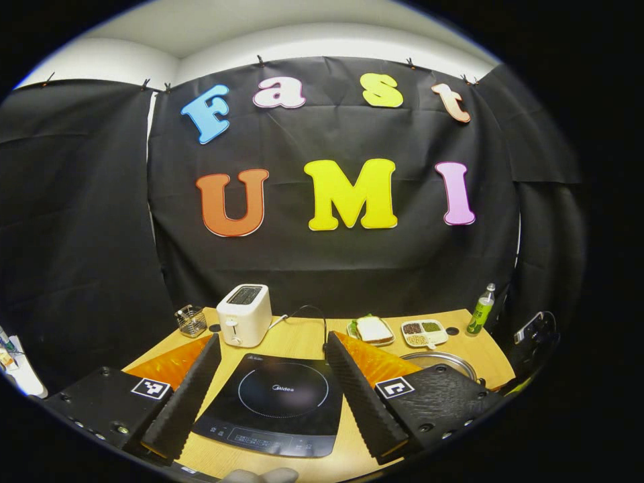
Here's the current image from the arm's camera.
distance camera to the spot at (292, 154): 74.6 centimeters
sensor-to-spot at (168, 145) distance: 69.9 centimeters
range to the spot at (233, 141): 72.3 centimeters
